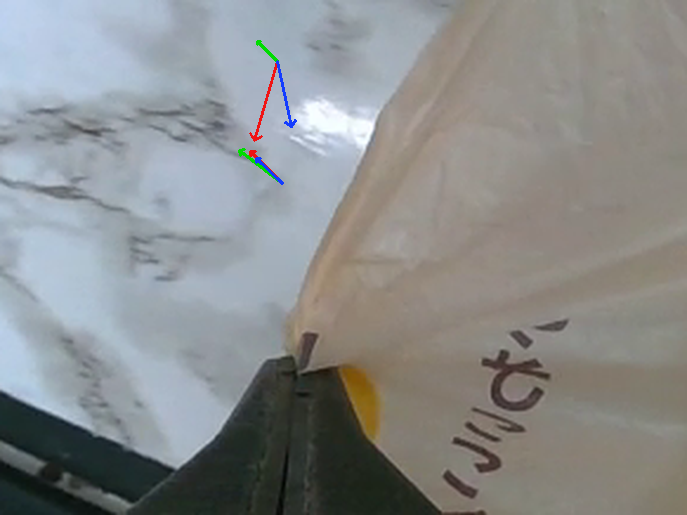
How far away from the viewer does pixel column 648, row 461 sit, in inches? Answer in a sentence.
Pixel column 648, row 461 sits about 8.5 inches away.

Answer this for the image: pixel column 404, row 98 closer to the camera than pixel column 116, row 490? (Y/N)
Y

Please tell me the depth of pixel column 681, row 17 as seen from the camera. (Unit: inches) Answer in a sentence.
I'd say 7.5 inches.

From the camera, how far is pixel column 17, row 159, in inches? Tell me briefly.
About 10.8 inches from the camera.

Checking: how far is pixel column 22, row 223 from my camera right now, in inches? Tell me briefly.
Close to 11.1 inches.

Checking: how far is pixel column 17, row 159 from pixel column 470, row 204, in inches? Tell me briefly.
Roughly 5.6 inches.

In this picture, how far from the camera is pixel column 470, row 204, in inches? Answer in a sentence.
Its depth is about 8.3 inches.

